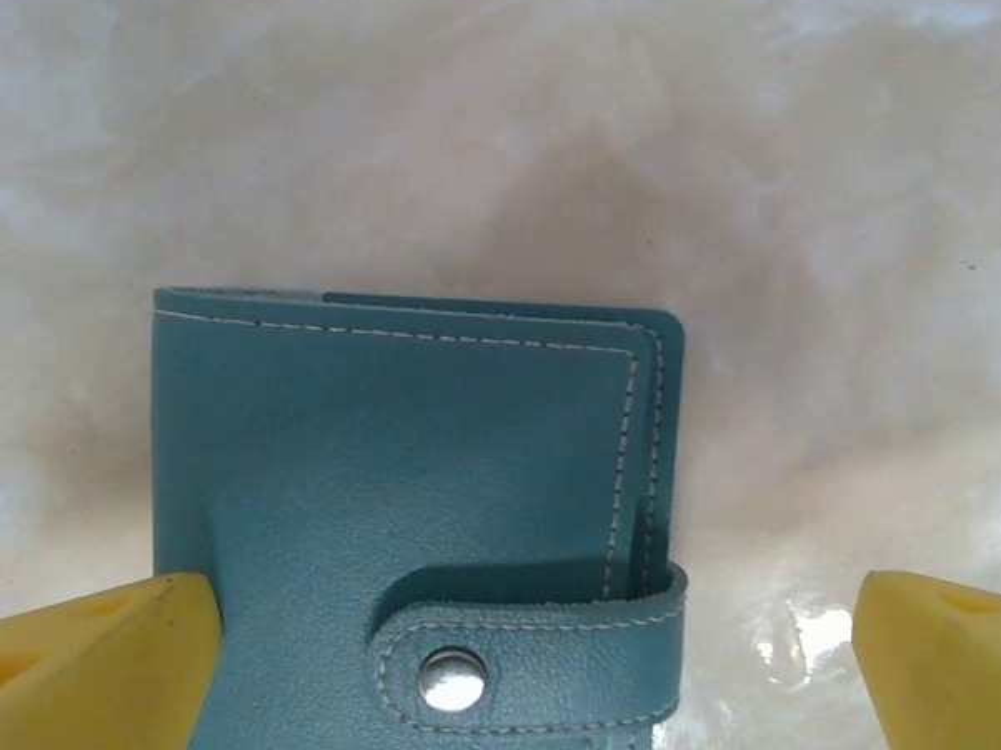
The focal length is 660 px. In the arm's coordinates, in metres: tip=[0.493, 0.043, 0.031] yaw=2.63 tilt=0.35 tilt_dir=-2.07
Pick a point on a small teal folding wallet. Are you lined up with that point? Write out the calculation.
Small teal folding wallet: pixel (417, 490)
Where the gripper would land: (537, 604)
Error right in the picture ≈ -0.016 m
Error up in the picture ≈ 0.017 m
Picture right, in the arm's axes = (cos(yaw), sin(yaw)) = (cos(2.63), sin(2.63)) = (-0.872, 0.490)
Picture up, in the arm's axes = (-sin(yaw), cos(yaw)) = (-0.490, -0.872)
Move = error right * picture right + error up * picture up = -0.016 * (-0.872, 0.490) + 0.017 * (-0.490, -0.872) = (0.006, -0.023) m
New position = tip + move = (0.493, 0.043) + (0.006, -0.023) = (0.499, 0.020) m
Length of the move = sqrt(0.006^2 + (-0.023)^2) = 0.024 m
Lined up (within 0.02 m)? 0.024 >= 0.02, so no
